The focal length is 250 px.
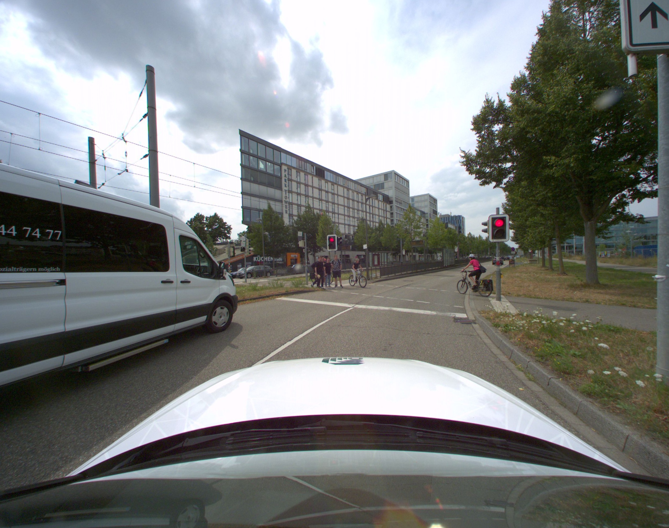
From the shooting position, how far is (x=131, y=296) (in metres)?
3.40

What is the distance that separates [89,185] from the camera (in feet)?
9.86

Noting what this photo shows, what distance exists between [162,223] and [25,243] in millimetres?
1692

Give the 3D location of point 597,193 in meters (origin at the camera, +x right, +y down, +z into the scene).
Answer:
(11.66, -3.10, 11.31)

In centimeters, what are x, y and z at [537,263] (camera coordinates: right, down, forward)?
(3628, 10, 4573)

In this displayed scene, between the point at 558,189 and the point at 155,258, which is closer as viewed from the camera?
the point at 155,258

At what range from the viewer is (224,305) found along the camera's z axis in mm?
5428

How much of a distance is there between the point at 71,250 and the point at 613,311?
37.6ft

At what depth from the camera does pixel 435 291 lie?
39.6ft

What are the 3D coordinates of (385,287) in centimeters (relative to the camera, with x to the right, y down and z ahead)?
(262, 141, 1416)

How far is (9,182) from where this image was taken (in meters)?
2.30

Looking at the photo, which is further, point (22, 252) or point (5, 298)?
point (22, 252)

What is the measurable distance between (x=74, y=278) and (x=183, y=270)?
1609 millimetres

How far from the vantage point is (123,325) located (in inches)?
130

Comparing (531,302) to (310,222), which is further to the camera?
(310,222)

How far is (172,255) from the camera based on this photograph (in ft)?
13.5

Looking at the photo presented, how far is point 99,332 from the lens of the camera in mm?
3037

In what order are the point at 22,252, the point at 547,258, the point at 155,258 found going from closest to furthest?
1. the point at 22,252
2. the point at 155,258
3. the point at 547,258

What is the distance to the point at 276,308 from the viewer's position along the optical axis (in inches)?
310

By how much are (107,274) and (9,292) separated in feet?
2.80

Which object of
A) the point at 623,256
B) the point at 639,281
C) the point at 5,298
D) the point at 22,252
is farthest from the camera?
the point at 623,256

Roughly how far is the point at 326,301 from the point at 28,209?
7.52 meters

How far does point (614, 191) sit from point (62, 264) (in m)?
17.2
